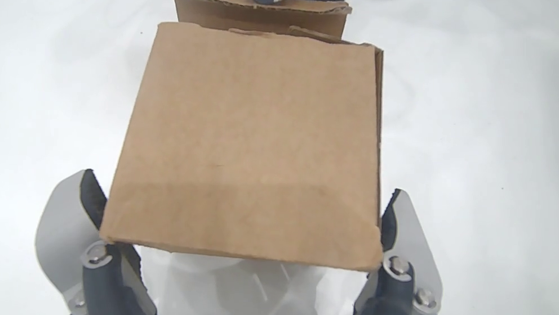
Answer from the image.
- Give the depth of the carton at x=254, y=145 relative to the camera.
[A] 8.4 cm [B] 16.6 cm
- A
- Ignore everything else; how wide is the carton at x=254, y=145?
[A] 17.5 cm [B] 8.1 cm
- B
